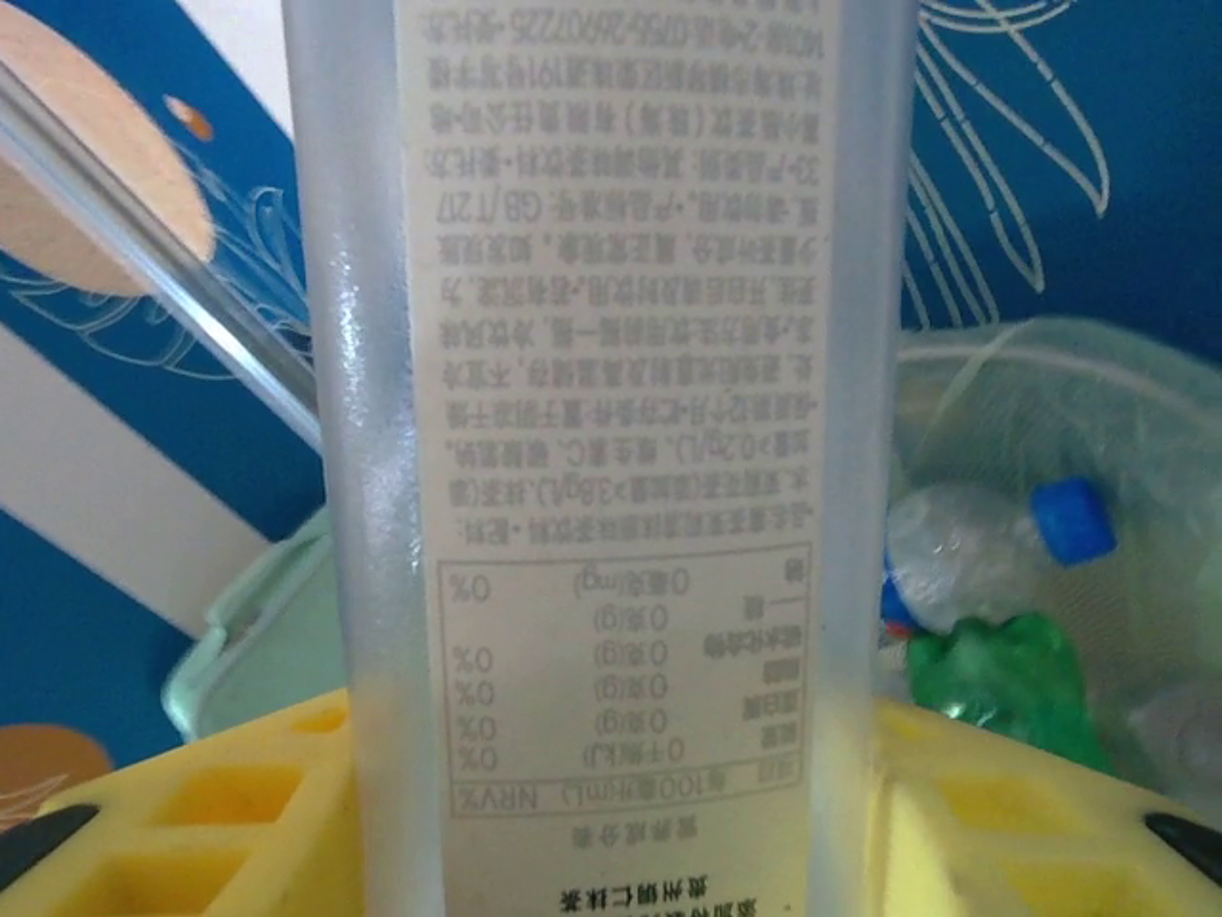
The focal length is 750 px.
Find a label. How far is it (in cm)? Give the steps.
Pixel: (621, 161)
Endpoints: (421, 458), (818, 458)
Apparent size = 818 − 421 = 397 px
Actual size ≈ 3.3 cm
Distance from the camera = focal length × actual size ÷ apparent size = 750 × 3.3 ÷ 397 = 6.2 cm
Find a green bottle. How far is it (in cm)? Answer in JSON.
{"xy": [1007, 677], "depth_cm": 27.4}
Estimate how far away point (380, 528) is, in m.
0.062
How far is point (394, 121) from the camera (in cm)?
5.7
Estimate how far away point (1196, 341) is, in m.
0.281
